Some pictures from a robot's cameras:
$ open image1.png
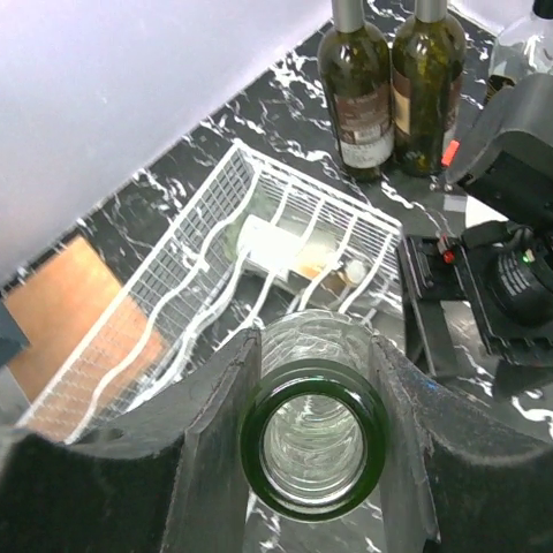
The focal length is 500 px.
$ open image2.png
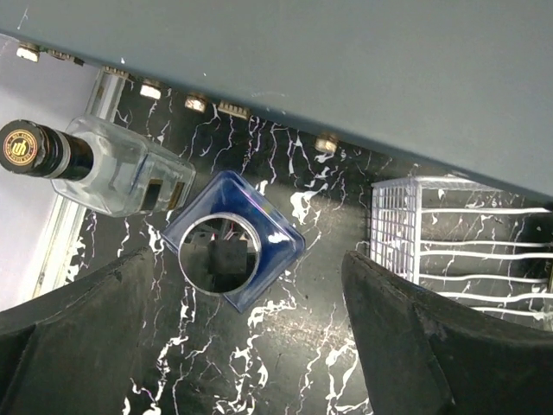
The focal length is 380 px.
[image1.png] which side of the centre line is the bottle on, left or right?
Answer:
right
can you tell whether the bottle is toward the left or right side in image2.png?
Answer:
left
